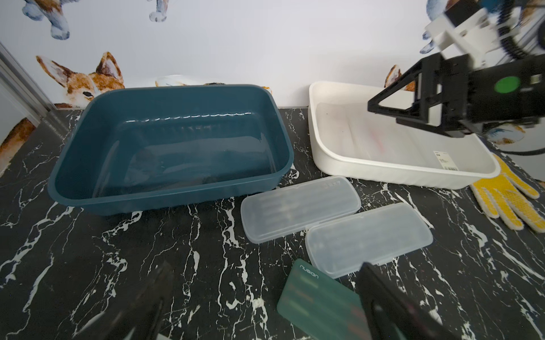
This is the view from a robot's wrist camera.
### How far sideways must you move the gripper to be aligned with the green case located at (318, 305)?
0.067 m right

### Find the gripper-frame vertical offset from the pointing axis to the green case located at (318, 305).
0.172 m down

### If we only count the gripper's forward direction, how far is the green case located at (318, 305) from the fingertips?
0.079 m

